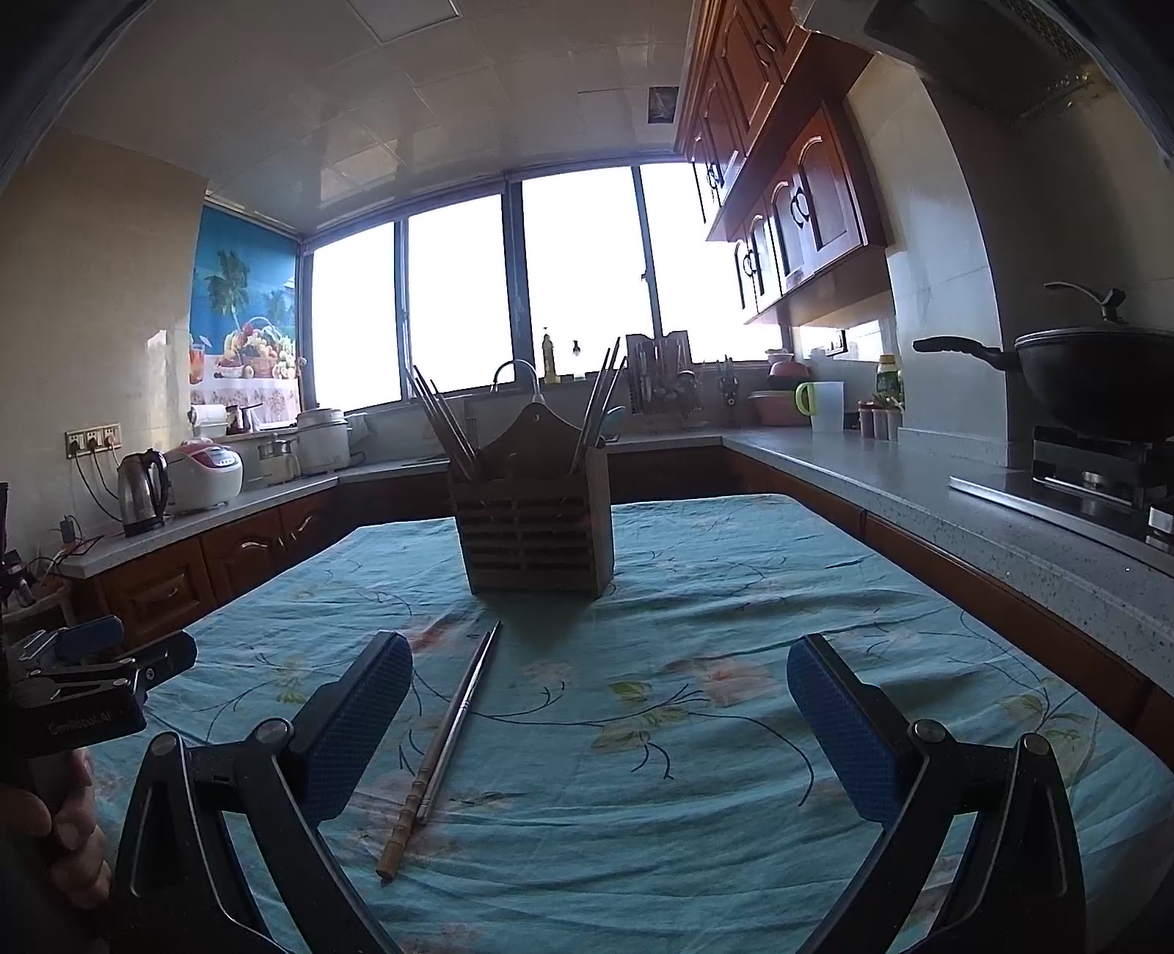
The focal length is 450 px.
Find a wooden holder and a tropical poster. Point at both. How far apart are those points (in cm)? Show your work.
Wooden holder: at (536, 525), depth ≈ 41.7 cm
Tropical poster: at (242, 352), depth ≈ 164.2 cm
Difference across the image ≈ 186.8 cm
Depth difference = 164.2 - 41.7 = 122.5 cm
Distance = sqrt(difference across the image^2 + depth difference^2) = sqrt(186.8^2 + 122.5^2) = 223.4 cm
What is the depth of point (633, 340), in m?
1.838
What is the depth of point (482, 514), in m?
0.430
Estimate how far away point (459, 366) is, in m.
2.175
